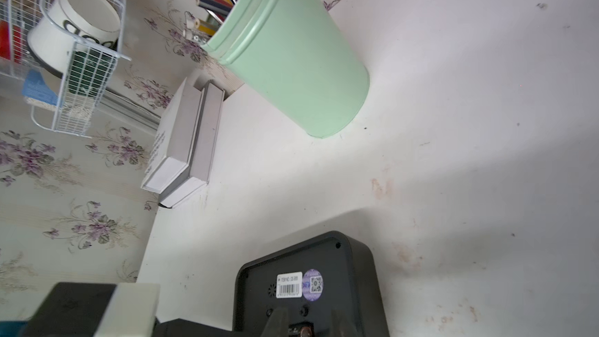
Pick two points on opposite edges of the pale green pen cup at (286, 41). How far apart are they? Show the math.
Physical size ≈ 15.3 cm
Edges: (237, 2), (363, 102)
Size in the image = √((363 − 237)² + (102 − 2)²) = 161 px
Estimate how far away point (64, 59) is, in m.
0.336
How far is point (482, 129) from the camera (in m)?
0.179
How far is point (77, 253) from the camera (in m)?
0.556
